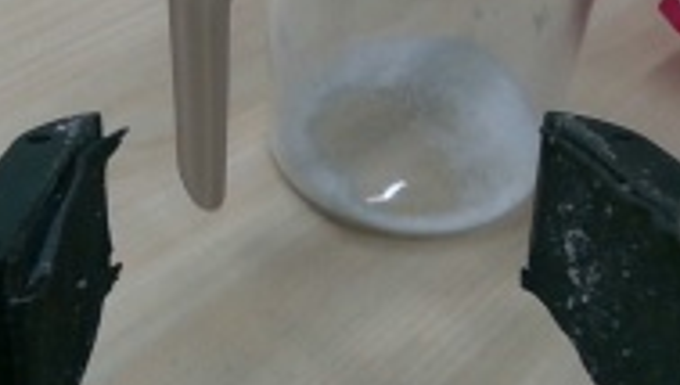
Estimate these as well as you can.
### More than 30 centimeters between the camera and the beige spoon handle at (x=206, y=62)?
No

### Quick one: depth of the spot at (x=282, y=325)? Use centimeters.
18.2

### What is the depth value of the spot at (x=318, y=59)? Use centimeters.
17.3

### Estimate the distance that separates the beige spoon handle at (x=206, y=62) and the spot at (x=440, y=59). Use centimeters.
4.9

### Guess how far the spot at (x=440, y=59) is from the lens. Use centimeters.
16.3

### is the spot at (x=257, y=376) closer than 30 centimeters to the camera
Yes

